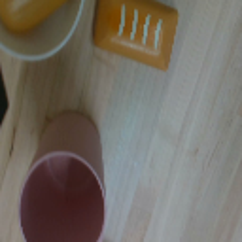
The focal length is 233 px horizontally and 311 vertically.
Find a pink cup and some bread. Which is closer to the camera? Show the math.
Pink cup: pixel (65, 184), depth ≈ 30.6 cm
Bread: pixel (136, 31), depth ≈ 25.8 cm
Compare the depths: 25.8 < 30.6
Closer to the camera: bread
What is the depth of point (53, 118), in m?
0.296
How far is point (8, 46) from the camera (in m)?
0.220
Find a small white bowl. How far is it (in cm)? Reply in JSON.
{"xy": [49, 38], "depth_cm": 23.5}
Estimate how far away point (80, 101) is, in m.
0.294
